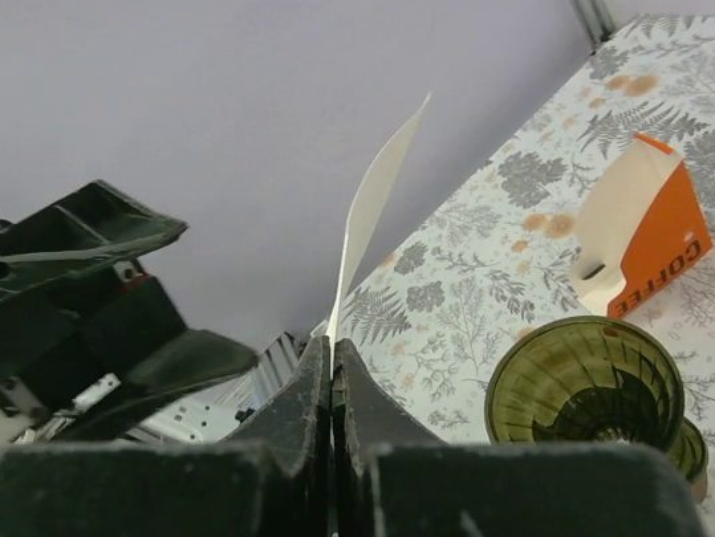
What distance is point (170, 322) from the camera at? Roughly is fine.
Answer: 292 mm
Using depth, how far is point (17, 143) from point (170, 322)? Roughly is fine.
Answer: 513 mm
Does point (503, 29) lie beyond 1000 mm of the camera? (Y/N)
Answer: N
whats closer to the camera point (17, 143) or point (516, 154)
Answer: Point (17, 143)
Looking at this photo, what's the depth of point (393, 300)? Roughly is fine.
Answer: 775 mm
